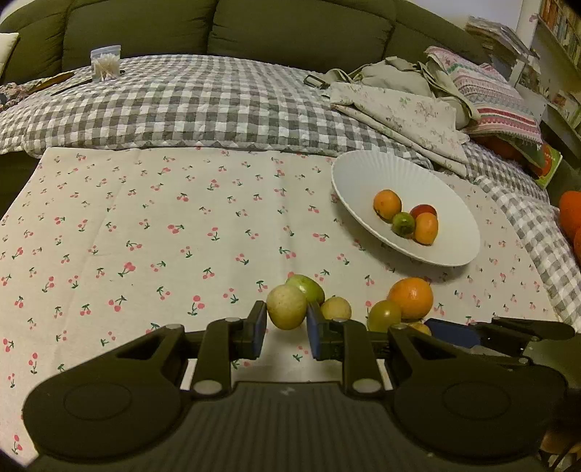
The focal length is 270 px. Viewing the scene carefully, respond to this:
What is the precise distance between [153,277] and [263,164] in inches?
8.47

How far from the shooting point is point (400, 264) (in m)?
0.282

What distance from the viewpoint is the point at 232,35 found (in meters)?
0.651

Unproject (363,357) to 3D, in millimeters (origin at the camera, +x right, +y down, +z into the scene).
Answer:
(24, 35, 76)

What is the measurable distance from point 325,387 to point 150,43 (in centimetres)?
97.6

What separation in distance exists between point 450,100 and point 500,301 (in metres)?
0.502

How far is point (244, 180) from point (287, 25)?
68.1cm

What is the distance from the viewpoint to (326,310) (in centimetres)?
20.8

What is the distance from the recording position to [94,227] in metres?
0.237

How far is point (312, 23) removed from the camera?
0.640m

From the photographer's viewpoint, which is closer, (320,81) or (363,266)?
(363,266)

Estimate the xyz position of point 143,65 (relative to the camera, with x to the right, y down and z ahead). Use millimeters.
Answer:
(-380, -471, 524)

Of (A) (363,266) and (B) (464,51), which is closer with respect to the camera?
(A) (363,266)

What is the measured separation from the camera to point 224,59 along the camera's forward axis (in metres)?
0.634

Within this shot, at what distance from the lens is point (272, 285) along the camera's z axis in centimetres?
23.5

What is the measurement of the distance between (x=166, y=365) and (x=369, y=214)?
0.938 feet

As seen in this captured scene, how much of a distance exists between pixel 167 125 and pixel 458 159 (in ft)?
1.717

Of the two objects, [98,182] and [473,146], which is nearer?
[98,182]

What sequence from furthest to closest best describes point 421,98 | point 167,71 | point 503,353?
point 421,98, point 167,71, point 503,353

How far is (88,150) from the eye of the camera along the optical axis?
12.48 inches

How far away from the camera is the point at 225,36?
65.2 centimetres

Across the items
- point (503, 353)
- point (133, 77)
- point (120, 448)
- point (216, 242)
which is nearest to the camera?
point (120, 448)

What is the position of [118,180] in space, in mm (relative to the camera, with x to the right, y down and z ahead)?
(-219, -83, 295)
